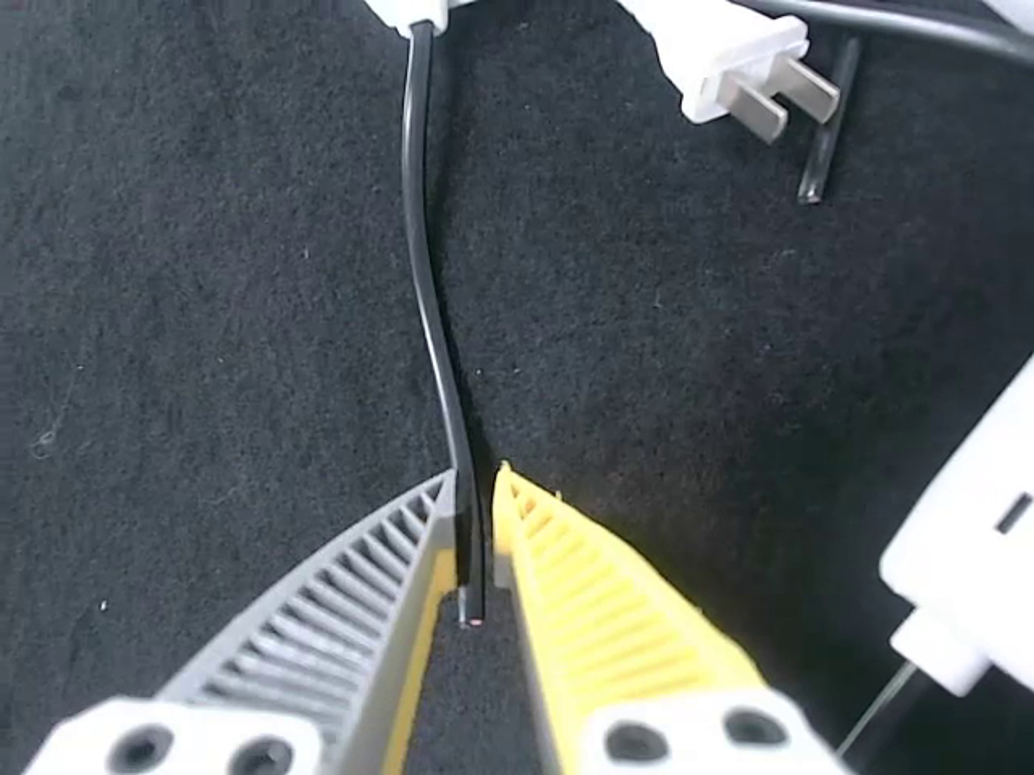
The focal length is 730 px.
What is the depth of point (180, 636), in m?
0.141
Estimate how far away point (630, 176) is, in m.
0.120
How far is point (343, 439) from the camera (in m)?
0.133
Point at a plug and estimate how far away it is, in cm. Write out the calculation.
Position in the image: (731, 57)
Edges: (657, 50), (839, 93)
Apparent size = sqrt((839 - 657)^2 + (93 - 50)^2) = 187 px
True size ≈ 2.8 cm
Distance from the camera = focal length * true size / apparent size = 730 * 2.8 / 187 = 10.9 cm
